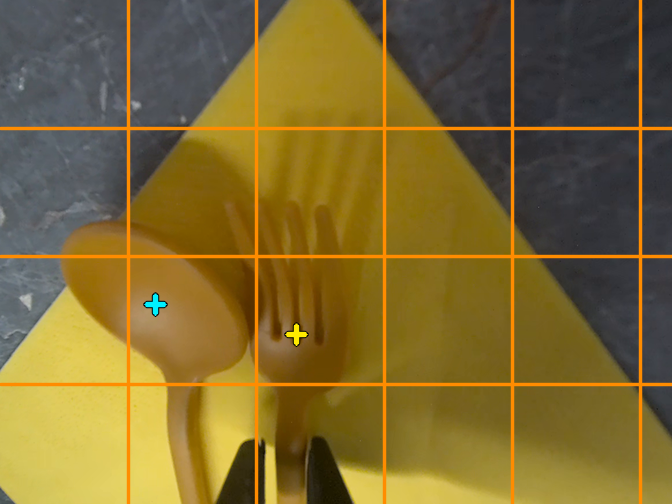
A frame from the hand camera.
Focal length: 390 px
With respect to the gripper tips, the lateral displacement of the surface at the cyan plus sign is 1.0 inches to the left.
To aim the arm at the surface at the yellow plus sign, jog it 0.1 inches to the right and 1.4 inches up.
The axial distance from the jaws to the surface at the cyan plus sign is 0.2 inches.
